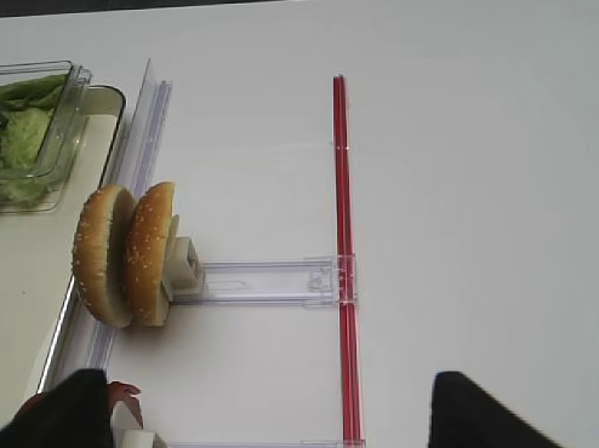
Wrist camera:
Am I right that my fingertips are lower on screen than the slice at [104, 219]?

Yes

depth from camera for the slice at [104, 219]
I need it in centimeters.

33.7 cm

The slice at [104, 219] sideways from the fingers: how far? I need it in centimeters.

Left by 9.3 cm

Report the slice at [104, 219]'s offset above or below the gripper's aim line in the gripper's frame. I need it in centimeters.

Down by 3.2 cm

